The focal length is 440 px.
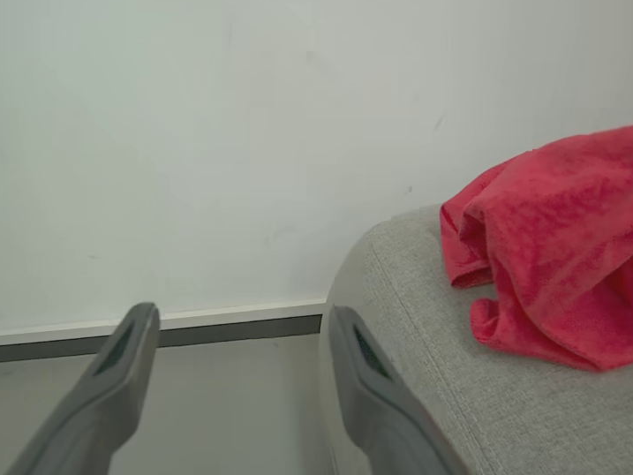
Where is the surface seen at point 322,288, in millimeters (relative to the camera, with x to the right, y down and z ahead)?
(8, 82, 703)

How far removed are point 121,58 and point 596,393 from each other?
55.0cm

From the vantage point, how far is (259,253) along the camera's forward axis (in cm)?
65.7

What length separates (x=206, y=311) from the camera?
69.0 centimetres

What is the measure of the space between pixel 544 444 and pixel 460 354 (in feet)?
0.213

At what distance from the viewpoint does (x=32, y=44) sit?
0.485 m

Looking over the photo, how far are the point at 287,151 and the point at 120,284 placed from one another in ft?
1.081

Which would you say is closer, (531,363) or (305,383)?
(531,363)

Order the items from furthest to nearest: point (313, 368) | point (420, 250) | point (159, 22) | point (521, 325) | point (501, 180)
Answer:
point (313, 368) → point (159, 22) → point (420, 250) → point (501, 180) → point (521, 325)

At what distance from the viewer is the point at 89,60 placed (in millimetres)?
505

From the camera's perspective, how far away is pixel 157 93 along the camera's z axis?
53.4 centimetres

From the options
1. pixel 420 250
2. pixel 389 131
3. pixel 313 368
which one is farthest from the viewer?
pixel 313 368

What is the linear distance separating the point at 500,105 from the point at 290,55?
27.8cm

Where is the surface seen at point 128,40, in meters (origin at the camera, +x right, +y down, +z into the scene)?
(-0.220, -0.232, 0.504)

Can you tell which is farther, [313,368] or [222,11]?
[313,368]

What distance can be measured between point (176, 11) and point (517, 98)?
43.4 cm

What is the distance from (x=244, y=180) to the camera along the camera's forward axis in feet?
1.974

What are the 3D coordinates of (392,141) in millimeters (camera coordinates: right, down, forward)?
(96, -125, 612)

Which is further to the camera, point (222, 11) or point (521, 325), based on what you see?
point (222, 11)

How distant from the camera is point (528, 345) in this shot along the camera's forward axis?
0.227 meters

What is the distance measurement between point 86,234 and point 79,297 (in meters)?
0.119

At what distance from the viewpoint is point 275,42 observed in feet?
1.752

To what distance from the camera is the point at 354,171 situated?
24.49 inches
